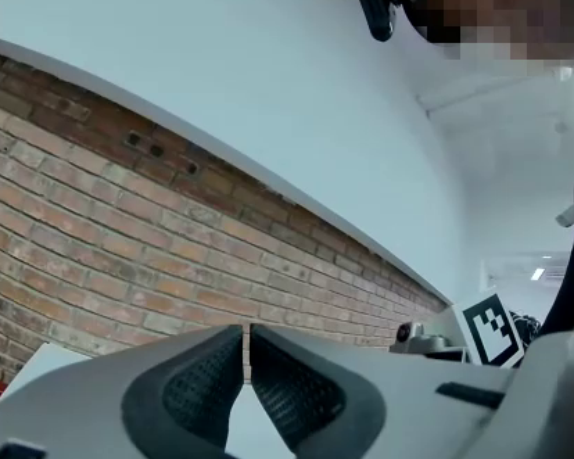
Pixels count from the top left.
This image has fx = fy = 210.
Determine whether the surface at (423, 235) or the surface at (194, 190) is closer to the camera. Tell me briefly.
The surface at (194, 190) is the nearer one.
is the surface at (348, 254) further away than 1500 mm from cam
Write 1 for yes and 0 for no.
0
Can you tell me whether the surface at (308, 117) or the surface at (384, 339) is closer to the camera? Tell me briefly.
The surface at (308, 117).
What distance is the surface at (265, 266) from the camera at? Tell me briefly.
It's about 760 mm away.
